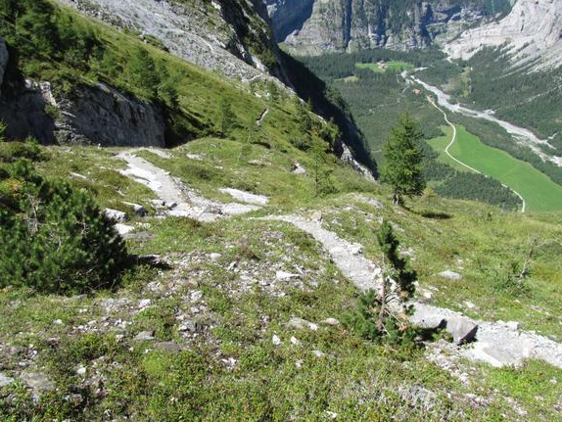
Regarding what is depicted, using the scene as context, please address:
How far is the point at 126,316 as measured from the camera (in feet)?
38.0

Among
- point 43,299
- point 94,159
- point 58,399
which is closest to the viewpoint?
point 58,399

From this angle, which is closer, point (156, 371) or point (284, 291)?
point (156, 371)

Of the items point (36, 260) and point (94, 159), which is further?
point (94, 159)

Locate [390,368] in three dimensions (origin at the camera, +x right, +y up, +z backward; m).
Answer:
(3.30, -4.76, -11.09)

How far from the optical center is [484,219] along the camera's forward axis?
39886 mm

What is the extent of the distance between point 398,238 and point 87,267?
19.9 metres

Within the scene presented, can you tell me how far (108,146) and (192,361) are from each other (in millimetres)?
42032

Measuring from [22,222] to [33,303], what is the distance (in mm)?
3234

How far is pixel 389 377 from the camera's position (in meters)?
10.6

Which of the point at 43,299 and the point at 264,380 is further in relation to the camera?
the point at 43,299

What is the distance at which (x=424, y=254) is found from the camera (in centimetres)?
2465

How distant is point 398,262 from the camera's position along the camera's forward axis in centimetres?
1338

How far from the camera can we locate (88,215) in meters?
13.2

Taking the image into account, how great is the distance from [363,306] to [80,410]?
29.8 feet

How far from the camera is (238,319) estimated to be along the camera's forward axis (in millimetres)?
12478

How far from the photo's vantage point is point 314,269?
18.8 meters

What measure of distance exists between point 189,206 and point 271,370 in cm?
2026

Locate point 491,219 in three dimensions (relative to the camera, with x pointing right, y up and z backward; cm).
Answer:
(2313, -97, -4012)

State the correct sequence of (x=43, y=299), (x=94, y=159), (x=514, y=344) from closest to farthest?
(x=43, y=299), (x=514, y=344), (x=94, y=159)

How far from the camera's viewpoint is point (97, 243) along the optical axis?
43.7ft

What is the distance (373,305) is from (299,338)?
3199 millimetres

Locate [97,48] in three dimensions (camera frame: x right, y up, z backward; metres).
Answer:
(-34.21, 30.32, -69.78)
